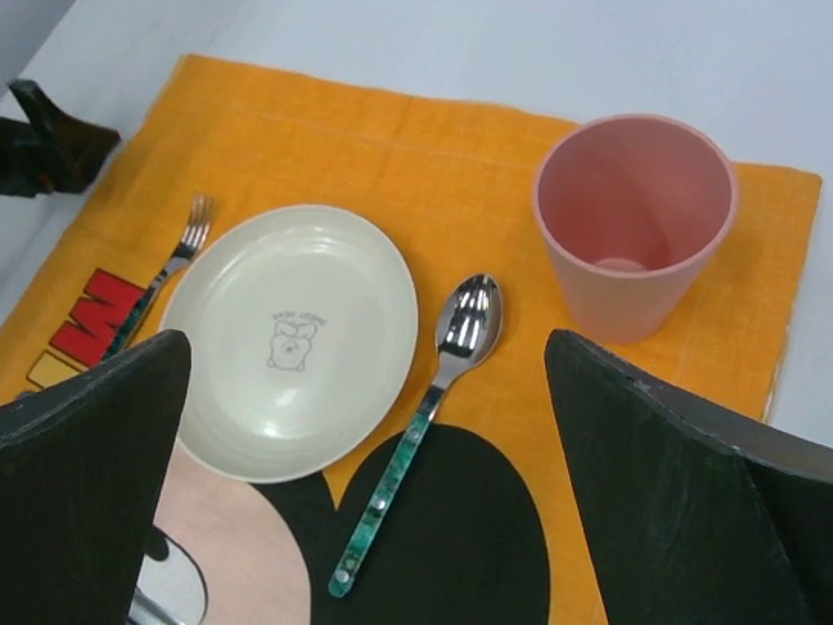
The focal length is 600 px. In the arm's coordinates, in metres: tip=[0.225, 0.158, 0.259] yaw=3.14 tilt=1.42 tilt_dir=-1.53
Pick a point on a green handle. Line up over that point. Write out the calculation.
Green handle: pixel (342, 579)
Spot straight below the gripper: (495, 500)
Error right in the image ≈ -0.092 m
Error up in the image ≈ -0.039 m
Image right, in the arm's axes = (cos(yaw), sin(yaw)) = (cos(3.14), sin(3.14)) = (-1.000, 0.002)
Image up, in the arm's axes = (-sin(yaw), cos(yaw)) = (-0.002, -1.000)
Move = error right × image right + error up × image up = -0.092 × (-1.000, 0.002) + (-0.039) × (-0.002, -1.000) = (0.092, 0.039) m
Target = tip + move = (0.225, 0.158) + (0.092, 0.039) = (0.317, 0.197) m
Distance to move = √(0.092² + 0.039²) = 0.100 m
Lined up before the move (within 0.02 m)? 0.100 ≥ 0.02, so no
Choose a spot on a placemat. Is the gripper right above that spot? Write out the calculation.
Placemat: pixel (437, 172)
Spot straight below the gripper: (495, 500)
Error right in the image ≈ -0.018 m
Error up in the image ≈ 0.236 m
Image right, in the arm's axes = (cos(yaw), sin(yaw)) = (cos(3.14), sin(3.14)) = (-1.000, 0.002)
Image up, in the arm's axes = (-sin(yaw), cos(yaw)) = (-0.002, -1.000)
Move = error right × image right + error up × image up = -0.018 × (-1.000, 0.002) + 0.236 × (-0.002, -1.000) = (0.018, -0.236) m
Target = tip + move = (0.225, 0.158) + (0.018, -0.236) = (0.243, -0.078) m
Distance to move = √(0.018² + (-0.236)²) = 0.237 m
Lined up (within 0.02 m)? 0.237 ≥ 0.02, so no
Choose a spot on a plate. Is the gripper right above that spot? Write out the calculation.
Plate: pixel (297, 310)
Spot straight below the gripper: (495, 500)
Error right in the image ≈ -0.129 m
Error up in the image ≈ 0.138 m
Image right, in the arm's axes = (cos(yaw), sin(yaw)) = (cos(3.14), sin(3.14)) = (-1.000, 0.002)
Image up, in the arm's axes = (-sin(yaw), cos(yaw)) = (-0.002, -1.000)
Move = error right × image right + error up × image up = -0.129 × (-1.000, 0.002) + 0.138 × (-0.002, -1.000) = (0.129, -0.138) m
Target = tip + move = (0.225, 0.158) + (0.129, -0.138) = (0.354, 0.020) m
Distance to move = √(0.129² + (-0.138)²) = 0.189 m
Lined up (within 0.02 m)? 0.189 ≥ 0.02, so no
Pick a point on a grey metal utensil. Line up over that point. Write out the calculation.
Grey metal utensil: pixel (467, 330)
Spot straight below the gripper: (495, 500)
Error right in the image ≈ -0.004 m
Error up in the image ≈ 0.098 m
Image right, in the arm's axes = (cos(yaw), sin(yaw)) = (cos(3.14), sin(3.14)) = (-1.000, 0.002)
Image up, in the arm's axes = (-sin(yaw), cos(yaw)) = (-0.002, -1.000)
Move = error right × image right + error up × image up = -0.004 × (-1.000, 0.002) + 0.098 × (-0.002, -1.000) = (0.004, -0.098) m
Target = tip + move = (0.225, 0.158) + (0.004, -0.098) = (0.229, 0.060) m
Distance to move = √(0.004² + (-0.098)²) = 0.098 m
Lined up before the move (within 0.02 m)? 0.098 ≥ 0.02, so no
